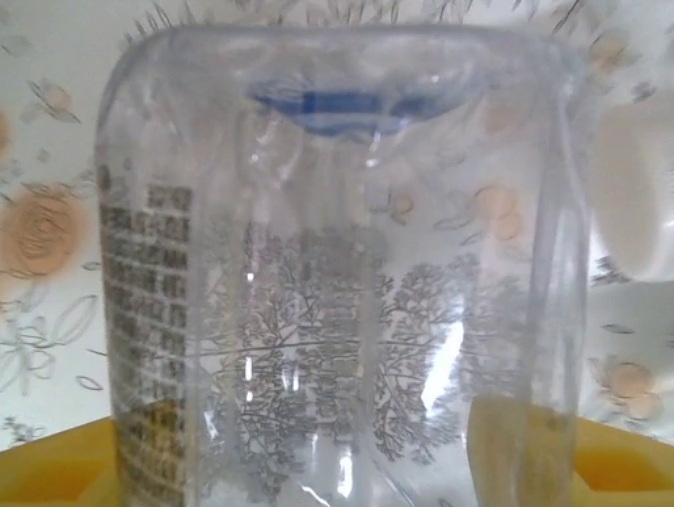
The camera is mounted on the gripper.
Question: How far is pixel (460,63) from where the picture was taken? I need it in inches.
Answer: 5.6

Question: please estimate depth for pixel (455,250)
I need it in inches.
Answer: 5.7

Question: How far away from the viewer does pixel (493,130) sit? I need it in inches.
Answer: 5.6

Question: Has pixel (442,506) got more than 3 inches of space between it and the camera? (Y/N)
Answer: Y

